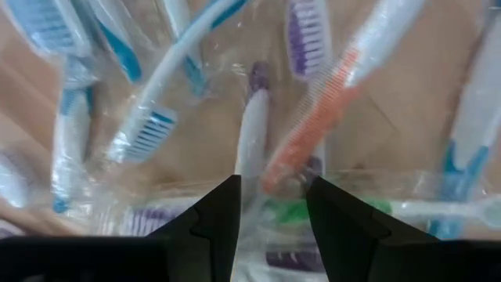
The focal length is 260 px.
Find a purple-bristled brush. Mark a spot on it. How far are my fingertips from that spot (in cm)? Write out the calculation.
Where the fingertips would meet: pixel (275, 186), depth ≈ 10.9 cm
Purple-bristled brush: pixel (308, 37), depth ≈ 8.9 cm
Forward = object depth − fingertip depth = 8.9 − 10.9 = -2.0 cm
Right of the fingertips ≈ 1.0 cm
Down from the fingertips ≈ -5.5 cm
Total distance = √(forward² + right² + down²) = √((-2.0)² + 1.0² + (-5.5)²) = 5.9 cm
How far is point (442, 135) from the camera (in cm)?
10.5
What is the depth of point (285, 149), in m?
0.094
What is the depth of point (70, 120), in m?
0.113
